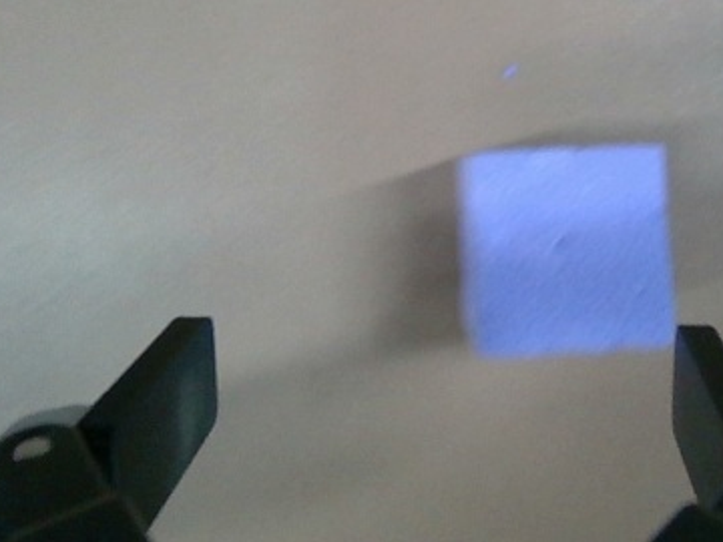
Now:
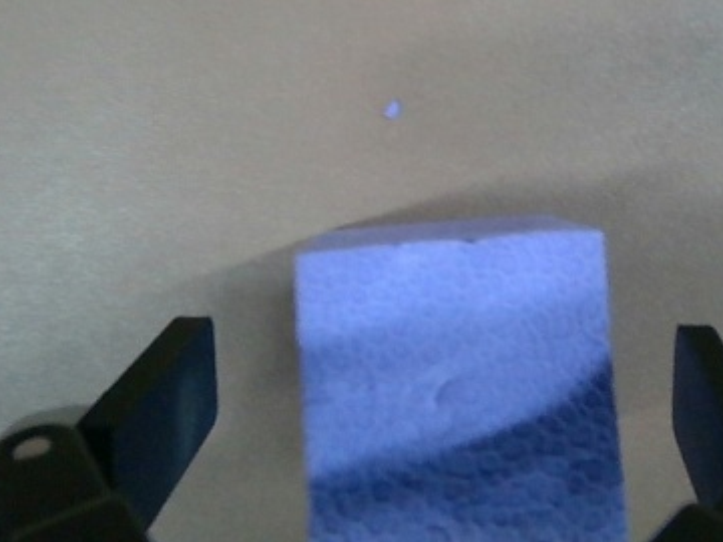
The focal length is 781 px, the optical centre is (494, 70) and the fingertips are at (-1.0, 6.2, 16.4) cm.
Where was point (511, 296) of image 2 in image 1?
[586, 222]
